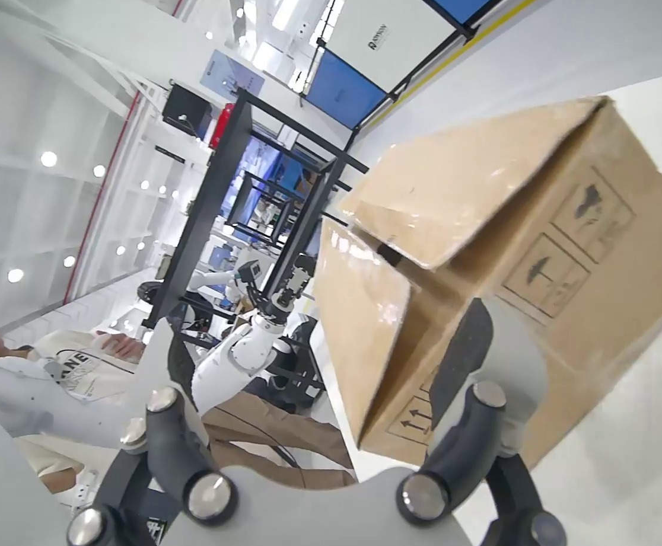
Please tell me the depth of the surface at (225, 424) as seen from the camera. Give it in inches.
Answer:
~34.5 in
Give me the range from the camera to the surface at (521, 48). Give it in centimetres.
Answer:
~158.7 cm
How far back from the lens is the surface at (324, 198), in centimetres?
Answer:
~96.7 cm
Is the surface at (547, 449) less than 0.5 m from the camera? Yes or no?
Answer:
yes
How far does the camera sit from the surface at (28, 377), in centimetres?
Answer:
~48.3 cm
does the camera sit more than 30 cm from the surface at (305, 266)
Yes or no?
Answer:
yes
